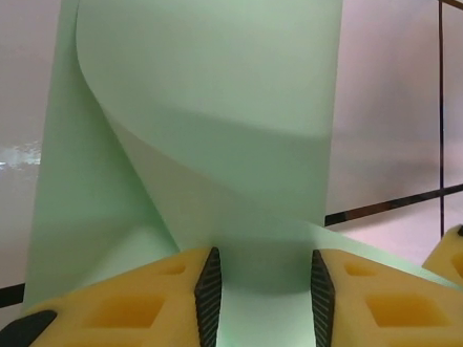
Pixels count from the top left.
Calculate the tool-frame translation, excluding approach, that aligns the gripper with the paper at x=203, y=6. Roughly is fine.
18mm left / 48mm up
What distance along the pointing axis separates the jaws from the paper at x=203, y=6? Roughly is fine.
Around 49mm
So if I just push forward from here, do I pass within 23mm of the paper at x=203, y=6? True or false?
False
